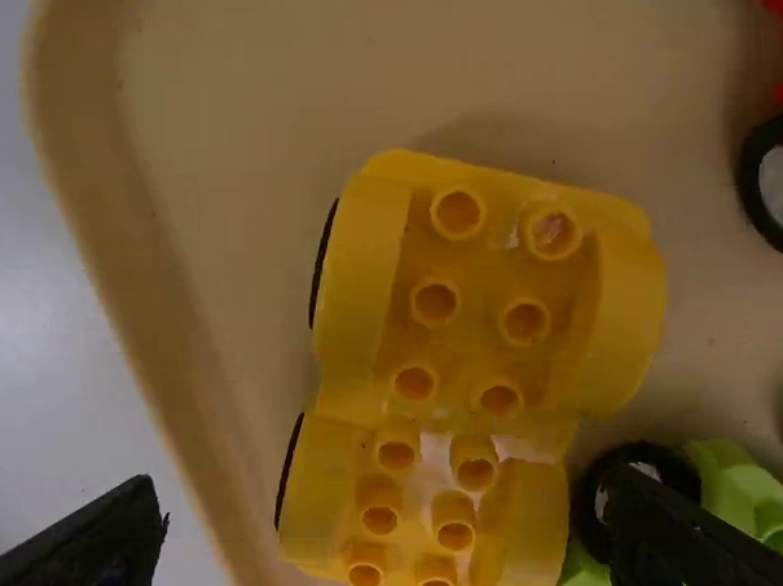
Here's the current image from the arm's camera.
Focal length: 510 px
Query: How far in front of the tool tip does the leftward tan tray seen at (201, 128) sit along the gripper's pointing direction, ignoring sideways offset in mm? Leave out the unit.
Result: 42
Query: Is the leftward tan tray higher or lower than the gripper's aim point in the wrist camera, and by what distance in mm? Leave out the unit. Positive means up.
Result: +61
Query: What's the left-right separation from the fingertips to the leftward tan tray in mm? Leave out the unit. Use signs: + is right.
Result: -38
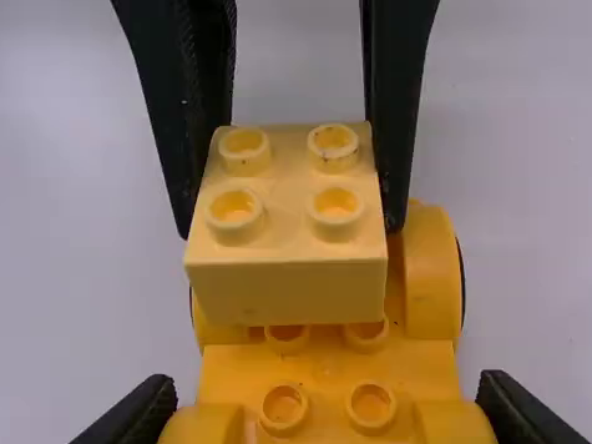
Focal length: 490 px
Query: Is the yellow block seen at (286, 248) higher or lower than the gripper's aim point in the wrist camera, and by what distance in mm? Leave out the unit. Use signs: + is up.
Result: +35
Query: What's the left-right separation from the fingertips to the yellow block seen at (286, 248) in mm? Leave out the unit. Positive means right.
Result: -8
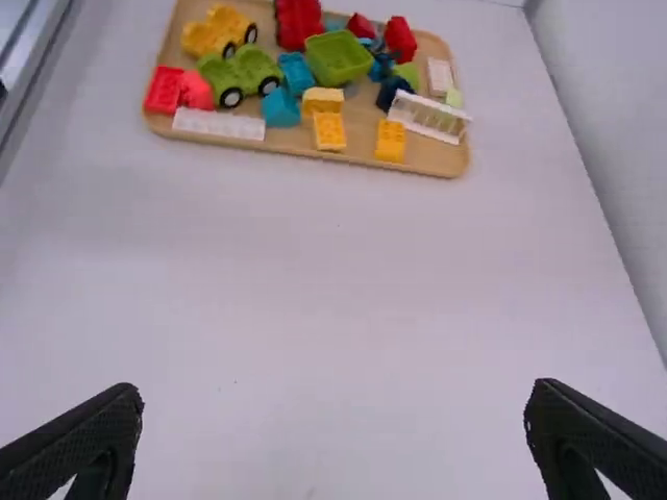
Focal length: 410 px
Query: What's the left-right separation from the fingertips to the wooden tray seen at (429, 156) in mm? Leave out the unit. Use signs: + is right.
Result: +112
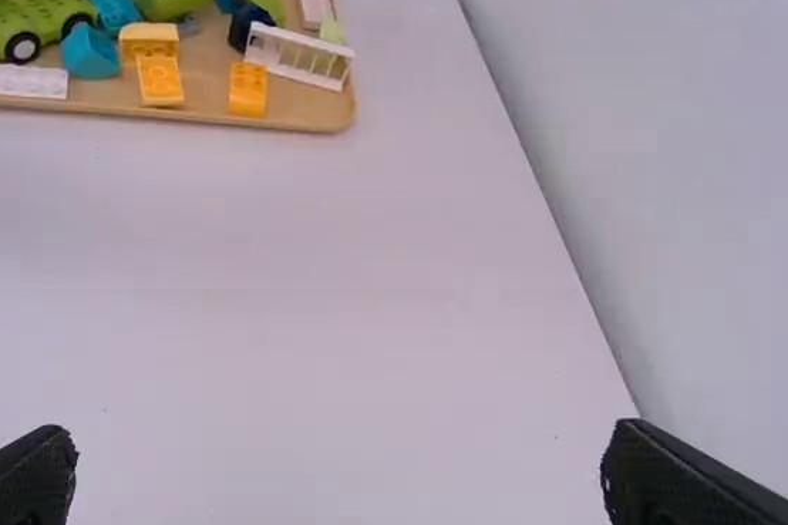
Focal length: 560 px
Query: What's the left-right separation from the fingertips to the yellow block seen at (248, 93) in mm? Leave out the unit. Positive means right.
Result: -82
